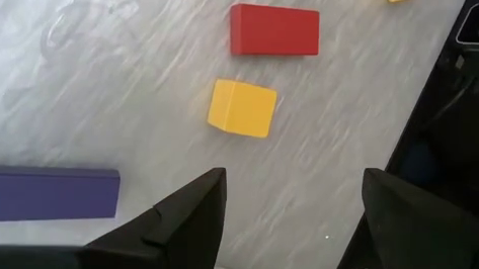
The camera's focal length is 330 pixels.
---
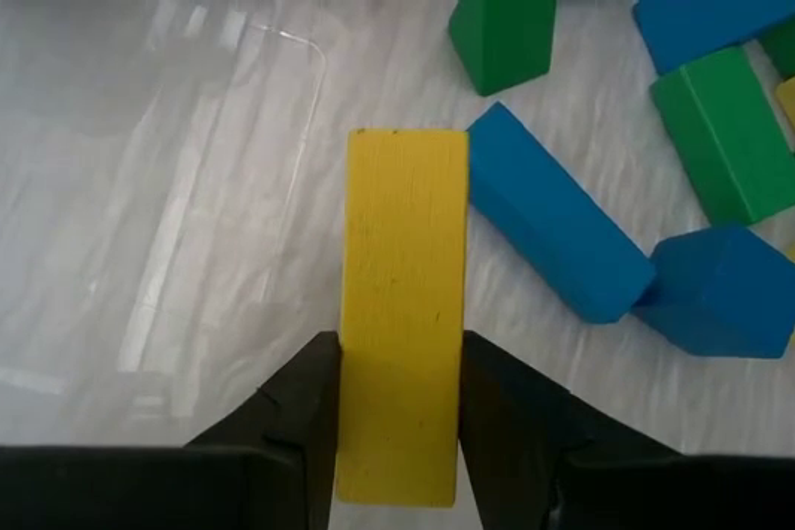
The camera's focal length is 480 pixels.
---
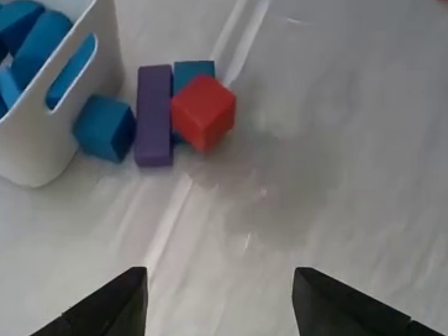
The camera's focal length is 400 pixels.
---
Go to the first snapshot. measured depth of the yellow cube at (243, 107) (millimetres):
190
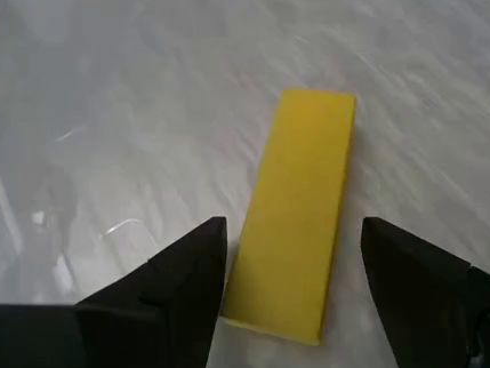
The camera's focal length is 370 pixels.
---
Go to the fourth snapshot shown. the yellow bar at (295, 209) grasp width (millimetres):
24
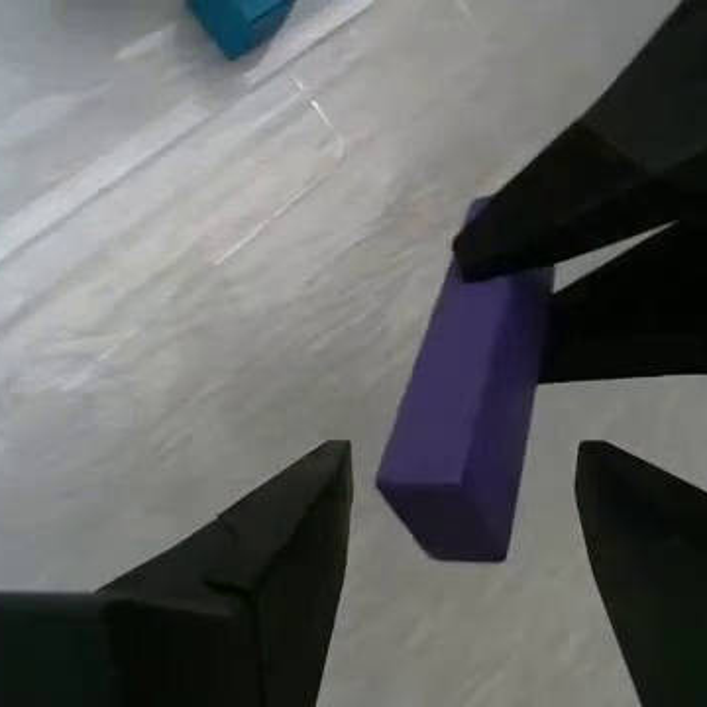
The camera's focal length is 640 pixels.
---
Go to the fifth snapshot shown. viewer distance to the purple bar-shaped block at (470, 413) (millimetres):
98
